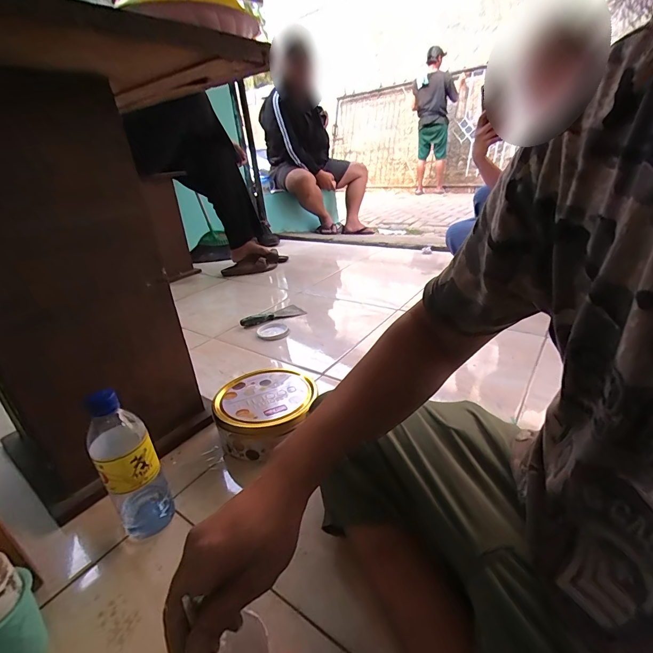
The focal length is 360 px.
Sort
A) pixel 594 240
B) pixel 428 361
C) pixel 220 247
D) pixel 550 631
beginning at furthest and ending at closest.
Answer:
pixel 220 247 → pixel 428 361 → pixel 550 631 → pixel 594 240

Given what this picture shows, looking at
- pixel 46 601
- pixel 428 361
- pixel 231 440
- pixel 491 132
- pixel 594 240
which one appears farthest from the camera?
pixel 491 132

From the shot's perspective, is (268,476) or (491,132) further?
(491,132)

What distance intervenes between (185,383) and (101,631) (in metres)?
0.372

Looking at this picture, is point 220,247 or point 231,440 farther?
point 220,247

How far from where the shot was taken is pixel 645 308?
7.15 inches

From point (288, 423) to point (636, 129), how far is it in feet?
1.705

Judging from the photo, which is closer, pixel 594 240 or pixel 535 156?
pixel 594 240

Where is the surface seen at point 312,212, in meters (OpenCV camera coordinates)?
(-0.105, -0.882, 2.789)

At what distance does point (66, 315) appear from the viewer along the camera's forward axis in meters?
0.533

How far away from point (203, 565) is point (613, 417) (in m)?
0.273

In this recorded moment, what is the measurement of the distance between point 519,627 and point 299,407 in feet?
1.331

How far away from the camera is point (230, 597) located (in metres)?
0.244

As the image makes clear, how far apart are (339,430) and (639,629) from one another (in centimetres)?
21.3

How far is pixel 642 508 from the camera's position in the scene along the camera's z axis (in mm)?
208

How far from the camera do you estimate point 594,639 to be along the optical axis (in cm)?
21.5

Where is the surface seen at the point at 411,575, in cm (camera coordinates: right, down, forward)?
(8.5, 25.0, 36.2)

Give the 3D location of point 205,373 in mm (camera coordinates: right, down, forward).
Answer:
(-294, 113, 871)

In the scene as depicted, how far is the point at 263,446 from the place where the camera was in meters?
0.585

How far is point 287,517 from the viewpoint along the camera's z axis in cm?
26.9

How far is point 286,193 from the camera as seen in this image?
262.8cm

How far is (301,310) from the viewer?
3.792 feet

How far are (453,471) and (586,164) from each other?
0.962ft
